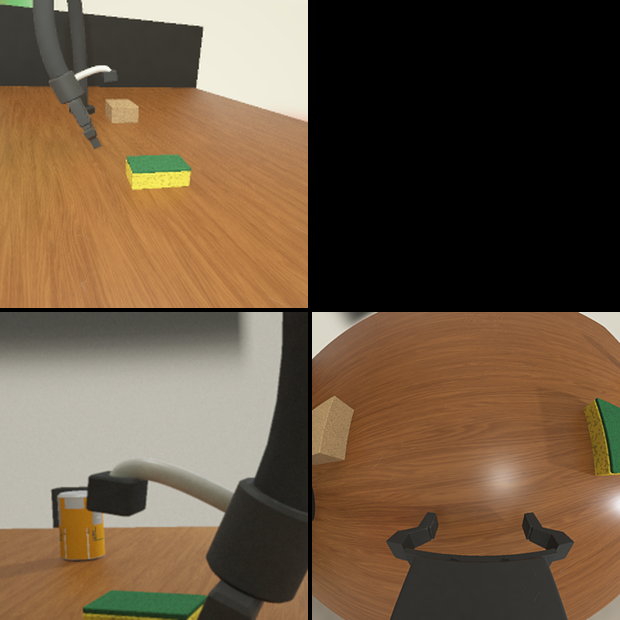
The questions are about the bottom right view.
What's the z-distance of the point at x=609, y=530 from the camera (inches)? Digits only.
5
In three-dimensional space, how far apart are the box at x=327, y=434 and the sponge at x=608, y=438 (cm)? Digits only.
38
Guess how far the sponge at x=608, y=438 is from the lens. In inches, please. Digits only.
4
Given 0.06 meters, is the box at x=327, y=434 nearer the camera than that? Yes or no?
No
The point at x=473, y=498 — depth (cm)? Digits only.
15
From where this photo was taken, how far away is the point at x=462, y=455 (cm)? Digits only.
16
